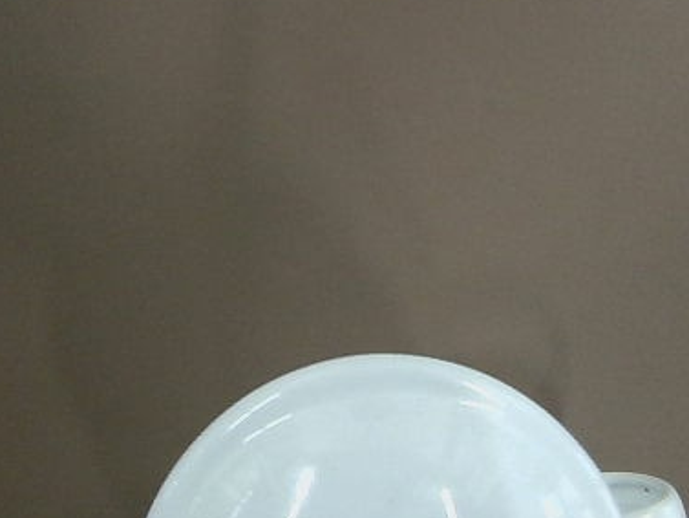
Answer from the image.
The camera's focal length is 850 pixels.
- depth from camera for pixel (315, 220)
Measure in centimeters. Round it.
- 30 centimeters.
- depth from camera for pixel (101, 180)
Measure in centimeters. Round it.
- 30 centimeters.
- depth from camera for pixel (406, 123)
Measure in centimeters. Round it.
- 30 centimeters.
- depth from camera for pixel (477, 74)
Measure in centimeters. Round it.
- 30 centimeters.
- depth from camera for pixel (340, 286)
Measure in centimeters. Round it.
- 30 centimeters.
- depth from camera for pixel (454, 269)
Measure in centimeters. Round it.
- 30 centimeters.
